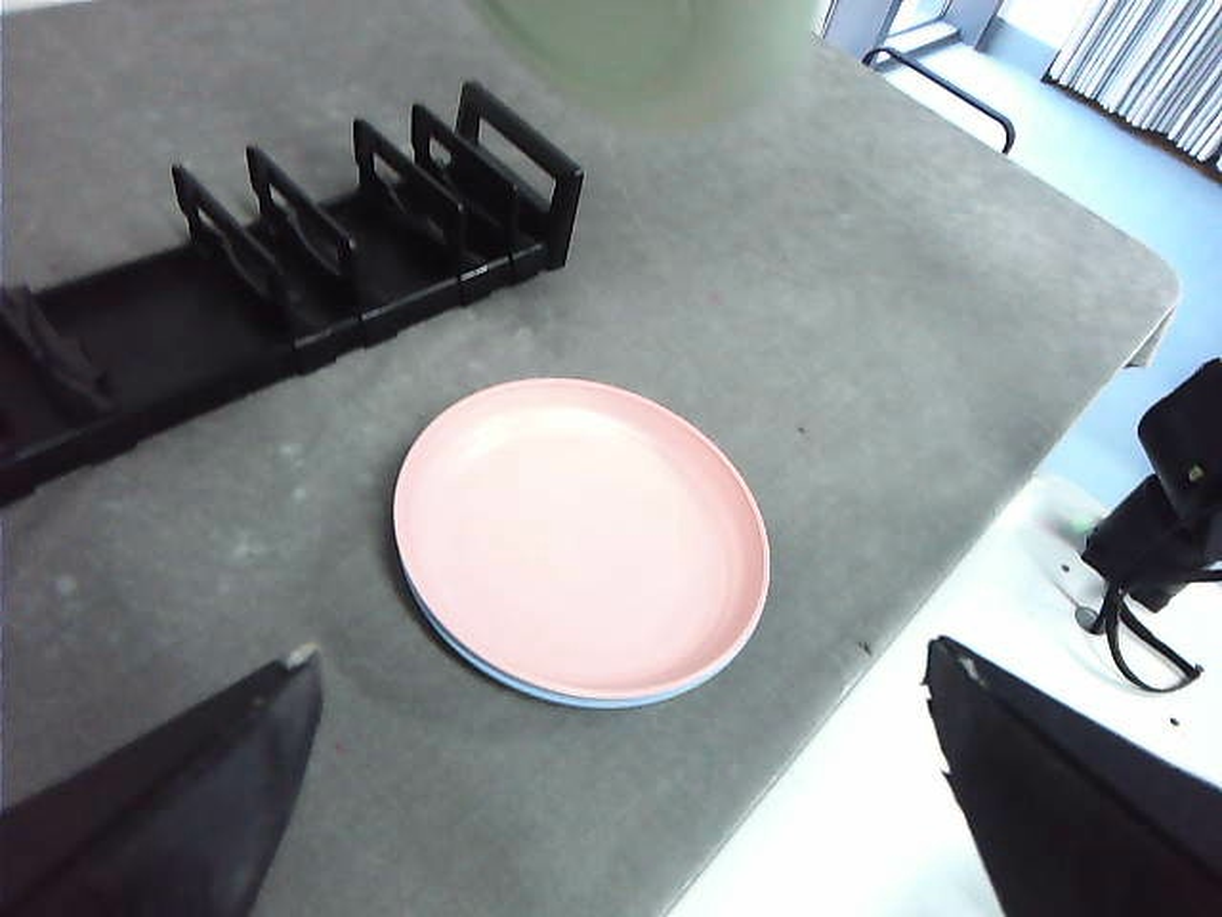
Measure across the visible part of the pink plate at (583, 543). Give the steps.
Physical size ≈ 20.2 cm
Edges: (397, 487), (765, 592)
Size in pixels = sqrt((765 - 397)^2 + (592 - 487)^2) = 383 px
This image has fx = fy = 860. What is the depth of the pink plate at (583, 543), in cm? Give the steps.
Depth = focal length * physical size / size in pixels = 860 * 20.2 / 383 = 45.4 cm
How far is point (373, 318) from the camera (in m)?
0.532
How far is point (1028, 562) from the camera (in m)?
0.564
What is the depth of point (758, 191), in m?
0.772
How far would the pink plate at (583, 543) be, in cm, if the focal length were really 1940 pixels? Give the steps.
Depth = focal length * physical size / size in pixels = 1940 * 20.2 / 383 = 102.3 cm
